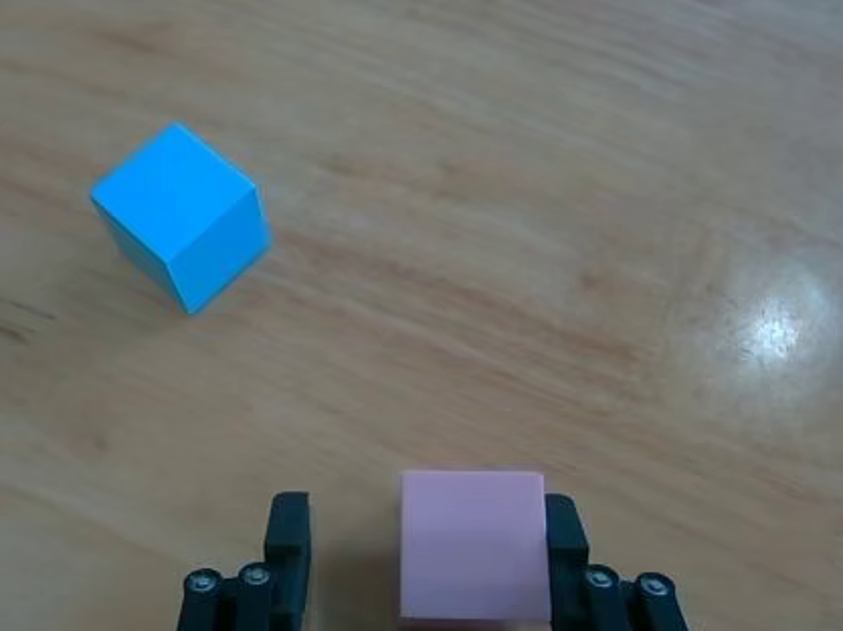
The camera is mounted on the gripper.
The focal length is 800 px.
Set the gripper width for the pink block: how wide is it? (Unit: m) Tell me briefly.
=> Something like 0.028 meters.
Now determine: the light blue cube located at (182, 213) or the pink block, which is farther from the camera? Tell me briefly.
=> The light blue cube is the farther one.
